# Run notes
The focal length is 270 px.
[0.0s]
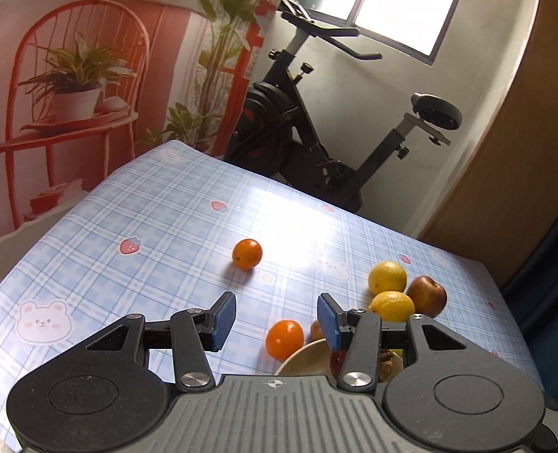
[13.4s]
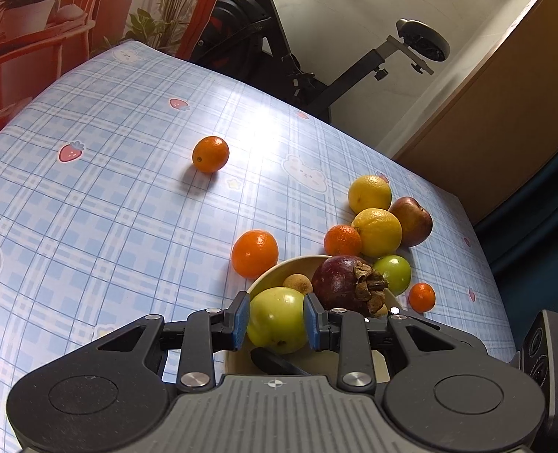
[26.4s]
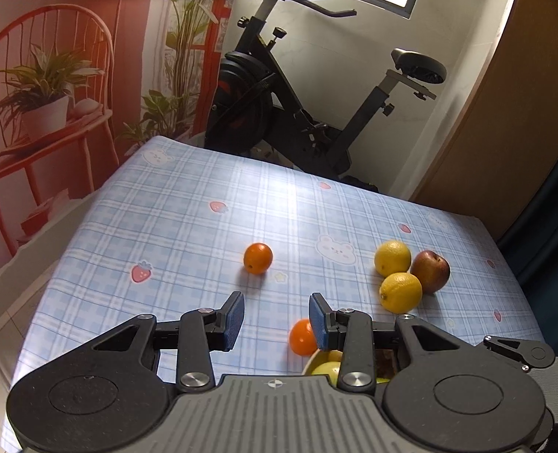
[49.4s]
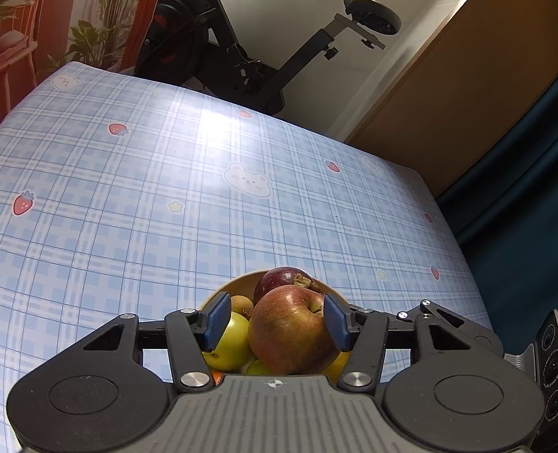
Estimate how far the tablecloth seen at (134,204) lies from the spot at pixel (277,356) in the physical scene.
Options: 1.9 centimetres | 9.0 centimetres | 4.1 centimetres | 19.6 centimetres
19.6 centimetres

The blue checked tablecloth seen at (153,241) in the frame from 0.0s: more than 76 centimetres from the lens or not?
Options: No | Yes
No

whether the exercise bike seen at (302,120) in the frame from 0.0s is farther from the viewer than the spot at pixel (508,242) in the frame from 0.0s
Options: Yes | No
Yes

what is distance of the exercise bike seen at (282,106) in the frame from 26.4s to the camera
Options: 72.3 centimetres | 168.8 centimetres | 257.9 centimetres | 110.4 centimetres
110.4 centimetres

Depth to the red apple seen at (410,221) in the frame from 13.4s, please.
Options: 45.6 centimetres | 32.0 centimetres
32.0 centimetres

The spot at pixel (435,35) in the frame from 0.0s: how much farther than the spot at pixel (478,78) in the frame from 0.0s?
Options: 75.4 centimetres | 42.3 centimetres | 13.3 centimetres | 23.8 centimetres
13.3 centimetres

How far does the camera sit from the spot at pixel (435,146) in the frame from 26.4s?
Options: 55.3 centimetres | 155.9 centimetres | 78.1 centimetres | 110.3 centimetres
78.1 centimetres

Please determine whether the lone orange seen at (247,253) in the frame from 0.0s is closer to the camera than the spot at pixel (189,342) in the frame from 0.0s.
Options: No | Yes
No

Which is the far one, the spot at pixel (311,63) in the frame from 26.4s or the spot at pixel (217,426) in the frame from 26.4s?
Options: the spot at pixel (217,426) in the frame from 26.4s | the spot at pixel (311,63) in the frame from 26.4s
the spot at pixel (311,63) in the frame from 26.4s

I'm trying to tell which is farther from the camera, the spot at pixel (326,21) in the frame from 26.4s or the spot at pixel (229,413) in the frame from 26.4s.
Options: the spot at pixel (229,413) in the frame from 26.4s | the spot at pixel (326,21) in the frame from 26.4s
the spot at pixel (326,21) in the frame from 26.4s

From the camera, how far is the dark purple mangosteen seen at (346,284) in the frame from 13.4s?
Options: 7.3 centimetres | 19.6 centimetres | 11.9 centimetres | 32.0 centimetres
19.6 centimetres

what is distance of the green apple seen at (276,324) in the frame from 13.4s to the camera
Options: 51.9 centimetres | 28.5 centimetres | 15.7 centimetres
15.7 centimetres

